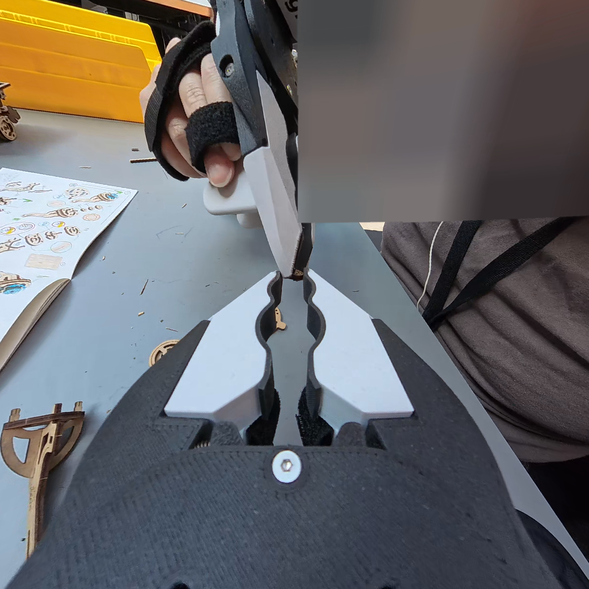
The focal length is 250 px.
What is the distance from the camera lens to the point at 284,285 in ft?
0.851

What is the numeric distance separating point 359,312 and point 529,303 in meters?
0.179

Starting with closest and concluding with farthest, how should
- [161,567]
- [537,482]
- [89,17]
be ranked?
1. [161,567]
2. [537,482]
3. [89,17]

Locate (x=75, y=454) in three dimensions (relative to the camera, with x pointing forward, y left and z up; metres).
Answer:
(0.142, 0.126, -0.092)

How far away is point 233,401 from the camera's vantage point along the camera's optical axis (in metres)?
0.067

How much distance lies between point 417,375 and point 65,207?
0.355m

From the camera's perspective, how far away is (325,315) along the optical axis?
0.097 metres

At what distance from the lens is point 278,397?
18.4 centimetres

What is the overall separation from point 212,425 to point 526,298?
24.1cm

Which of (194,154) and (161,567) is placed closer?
(161,567)

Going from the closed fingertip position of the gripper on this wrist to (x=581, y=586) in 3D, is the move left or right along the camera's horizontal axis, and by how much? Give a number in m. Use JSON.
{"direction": "right", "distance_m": 0.158}

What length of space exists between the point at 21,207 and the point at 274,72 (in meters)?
0.286

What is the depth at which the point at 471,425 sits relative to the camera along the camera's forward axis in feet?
0.199

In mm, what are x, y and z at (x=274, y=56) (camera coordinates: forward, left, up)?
(136, 11, 131)

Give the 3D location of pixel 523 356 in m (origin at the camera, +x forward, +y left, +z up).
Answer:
(0.203, -0.188, -0.051)

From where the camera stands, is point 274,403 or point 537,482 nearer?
point 274,403

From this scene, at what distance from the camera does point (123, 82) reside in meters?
0.379

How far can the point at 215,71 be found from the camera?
130 mm

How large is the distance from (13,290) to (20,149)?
265mm

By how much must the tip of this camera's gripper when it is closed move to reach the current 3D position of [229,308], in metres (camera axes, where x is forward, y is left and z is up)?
(-0.051, 0.026, -0.020)

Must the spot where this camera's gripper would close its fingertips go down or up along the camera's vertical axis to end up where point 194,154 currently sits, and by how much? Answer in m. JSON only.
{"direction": "up", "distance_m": 0.062}

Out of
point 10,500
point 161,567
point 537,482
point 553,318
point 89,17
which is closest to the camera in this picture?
point 161,567

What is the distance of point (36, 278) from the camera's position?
195 mm

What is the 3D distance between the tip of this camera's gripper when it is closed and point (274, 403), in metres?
0.099

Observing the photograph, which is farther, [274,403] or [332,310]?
[274,403]

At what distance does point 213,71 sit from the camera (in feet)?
0.427

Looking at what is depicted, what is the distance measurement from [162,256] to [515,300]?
318 millimetres
